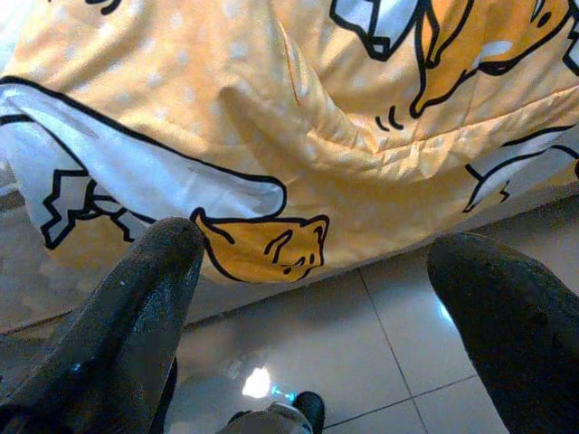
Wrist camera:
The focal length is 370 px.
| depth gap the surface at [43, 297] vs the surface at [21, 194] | 15.3 cm |
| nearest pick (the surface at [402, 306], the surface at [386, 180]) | the surface at [386, 180] |
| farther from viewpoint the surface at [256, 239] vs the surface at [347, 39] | the surface at [256, 239] |
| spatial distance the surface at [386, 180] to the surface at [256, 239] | 13.7 cm |
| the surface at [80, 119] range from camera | 27.3 cm |
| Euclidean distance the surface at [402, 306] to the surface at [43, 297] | 59.3 cm |
